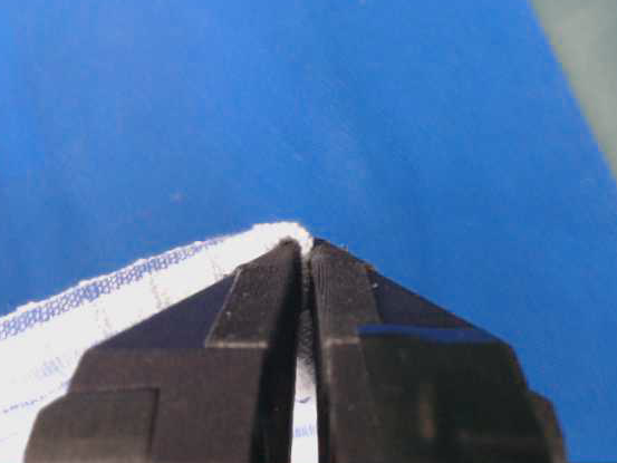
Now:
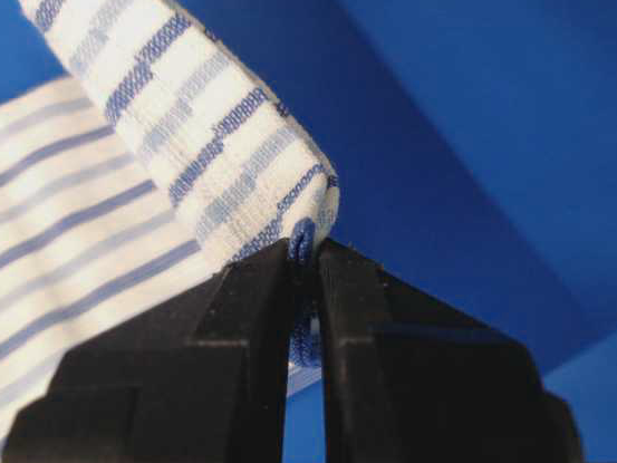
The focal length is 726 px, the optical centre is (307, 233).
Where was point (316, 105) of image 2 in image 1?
hidden
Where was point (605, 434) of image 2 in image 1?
out of view
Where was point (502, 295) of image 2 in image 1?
out of view
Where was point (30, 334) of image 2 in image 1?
out of view
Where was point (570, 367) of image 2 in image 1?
out of view
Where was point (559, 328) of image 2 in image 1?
out of view
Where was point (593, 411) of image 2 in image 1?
out of view
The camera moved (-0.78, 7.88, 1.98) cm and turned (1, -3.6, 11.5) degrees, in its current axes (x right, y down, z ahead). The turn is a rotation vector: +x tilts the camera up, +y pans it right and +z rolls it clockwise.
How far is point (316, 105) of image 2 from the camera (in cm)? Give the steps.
In image 1: hidden, so can't triangulate
Estimated depth: about 25.6 cm
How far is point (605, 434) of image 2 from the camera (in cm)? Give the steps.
In image 1: out of view, so can't triangulate
Estimated depth: about 21.5 cm
